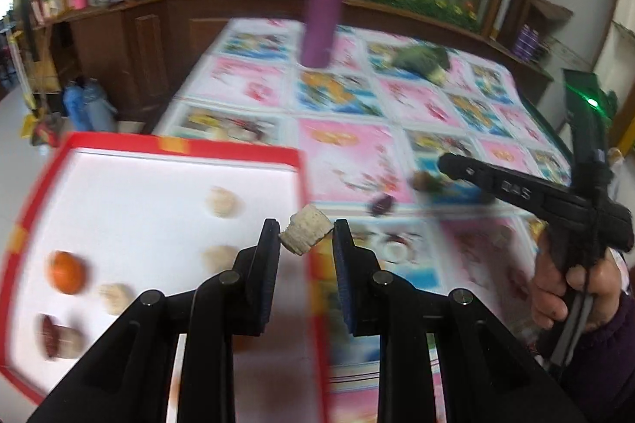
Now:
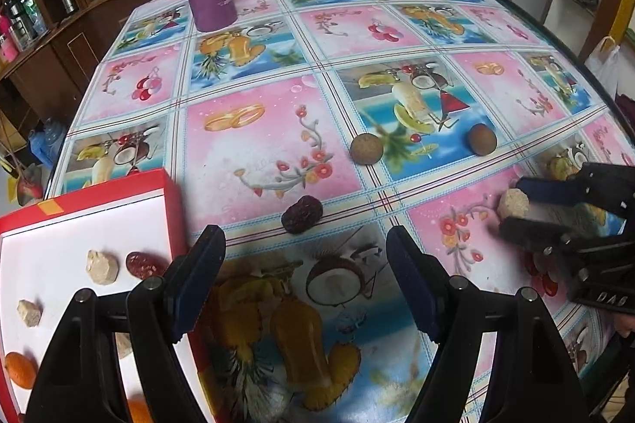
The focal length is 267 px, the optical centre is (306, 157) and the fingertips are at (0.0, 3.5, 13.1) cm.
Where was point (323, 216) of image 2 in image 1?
[390, 210]
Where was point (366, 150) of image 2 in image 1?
[419, 182]
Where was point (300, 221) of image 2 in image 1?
[382, 207]
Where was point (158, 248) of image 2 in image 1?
[277, 204]
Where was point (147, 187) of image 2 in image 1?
[278, 160]
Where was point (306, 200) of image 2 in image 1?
[387, 197]
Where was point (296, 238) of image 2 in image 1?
[373, 219]
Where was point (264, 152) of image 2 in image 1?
[355, 165]
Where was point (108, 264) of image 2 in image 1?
[231, 202]
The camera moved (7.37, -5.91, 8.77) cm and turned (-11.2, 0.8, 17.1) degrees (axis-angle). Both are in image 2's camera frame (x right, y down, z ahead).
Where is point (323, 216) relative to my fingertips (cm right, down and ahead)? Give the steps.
Same point in image 1: (390, 210)
Lens distortion: small
Without the rotation = (390, 210) rotated by (11.2, -0.8, -17.1) degrees = (389, 132)
Disparity in y = 132 - 216 = -84 px
Pixels from centre = 132 - 157 = -25 px
Depth = (focal length * move down - pixels from centre * move ahead) / disparity = (267 * (-5.91) - (-25) * 8.77) / (-84) = (-1577.97 - (-219.25)) / (-84) = -1358.72 / (-84) = 16.2 cm
Right of the camera = (x - centre x) * depth / focal length = (323 - 306) * 16.2 / 267 = 1.0 cm
Down from the camera = (y - centre y) * depth / focal length = (216 - 157) * 16.2 / 267 = 3.6 cm
From the fingertips = (right, down, depth) - fingertips = (1.0, 3.6, 16.2) - (0.0, 3.5, 13.1) = (1.0, 0.1, 3.1) cm
Between the fingers? no
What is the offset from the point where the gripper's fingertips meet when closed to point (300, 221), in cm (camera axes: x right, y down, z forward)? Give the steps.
Same point in image 1: (382, 207)
Lens distortion: small
Without the rotation = (382, 207) rotated by (11.2, -0.8, -17.1) degrees = (381, 131)
Disparity in y = 131 - 221 = -90 px
Pixels from centre = 131 - 157 = -26 px
Depth = (focal length * move down - pixels from centre * move ahead) / disparity = (267 * (-5.91) - (-26) * 8.77) / (-90) = (-1577.97 - (-228.02)) / (-90) = -1349.95 / (-90) = 15.0 cm
Right of the camera = (x - centre x) * depth / focal length = (300 - 306) * 15.0 / 267 = -0.3 cm
Down from the camera = (y - centre y) * depth / focal length = (221 - 157) * 15.0 / 267 = 3.6 cm
From the fingertips = (right, down, depth) - fingertips = (-0.3, 3.6, 15.0) - (0.0, 3.5, 13.1) = (-0.3, 0.1, 1.9) cm
Between the fingers? no
